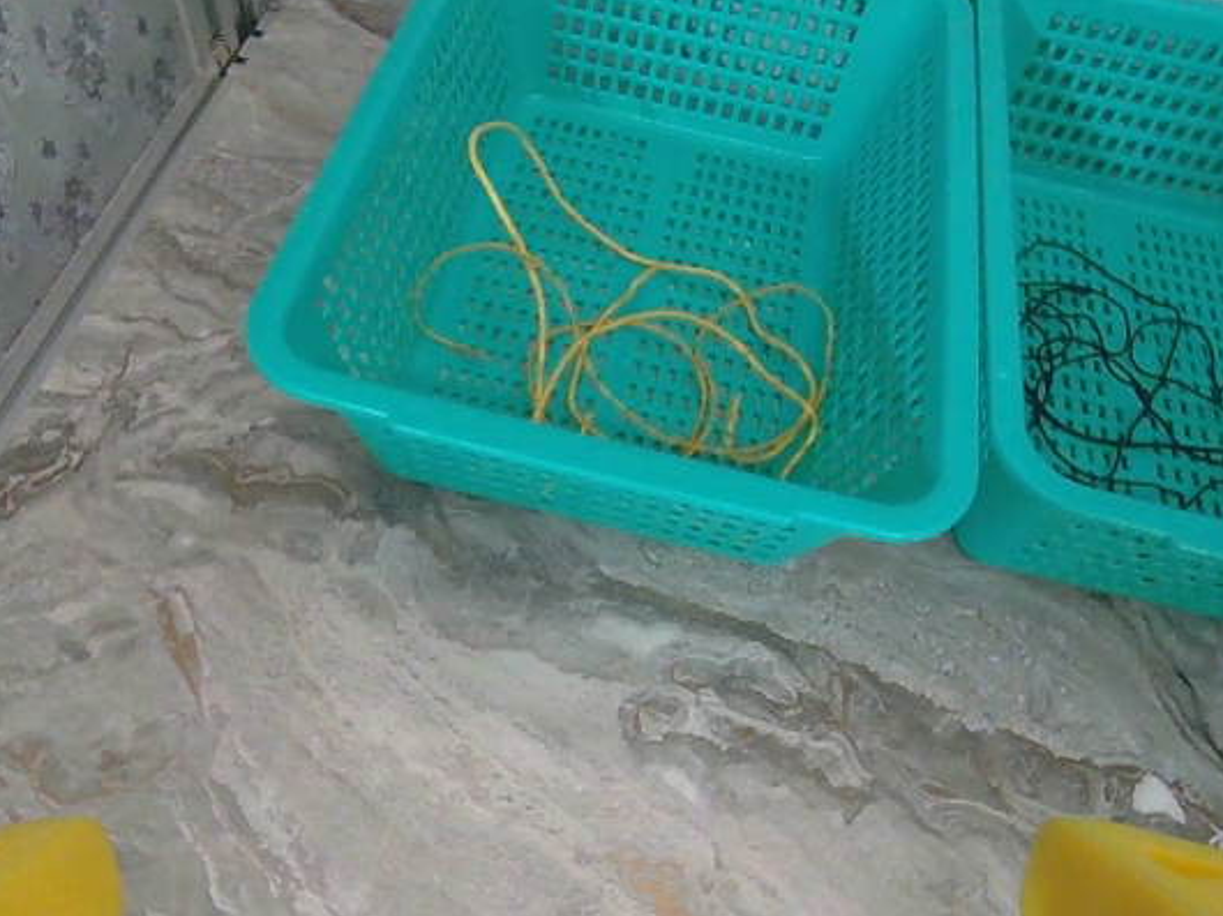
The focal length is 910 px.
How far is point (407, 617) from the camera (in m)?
0.382
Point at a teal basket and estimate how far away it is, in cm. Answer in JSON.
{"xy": [767, 130], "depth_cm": 53.2}
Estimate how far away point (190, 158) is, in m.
0.504
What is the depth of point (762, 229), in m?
0.507
